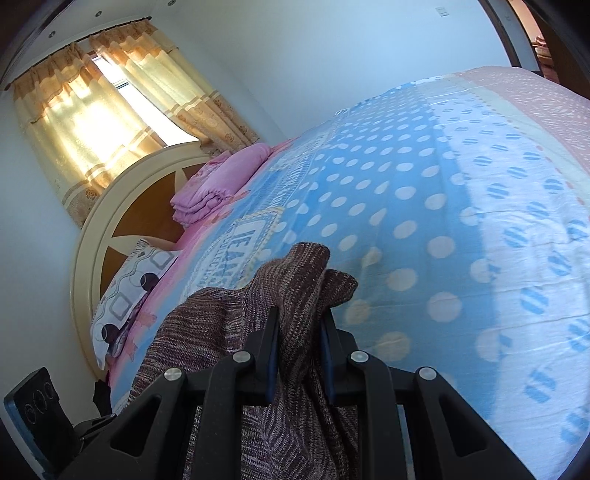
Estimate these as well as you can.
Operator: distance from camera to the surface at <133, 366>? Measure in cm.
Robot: 41.8cm, roughly.
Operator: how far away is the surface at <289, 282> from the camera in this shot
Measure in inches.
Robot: Its depth is about 4.0in.
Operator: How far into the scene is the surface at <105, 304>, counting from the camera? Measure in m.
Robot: Looks like 0.604m.
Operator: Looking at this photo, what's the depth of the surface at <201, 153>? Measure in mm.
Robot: Roughly 1322mm.
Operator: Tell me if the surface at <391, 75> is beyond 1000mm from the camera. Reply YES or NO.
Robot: YES
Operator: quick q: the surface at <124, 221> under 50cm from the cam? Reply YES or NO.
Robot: NO
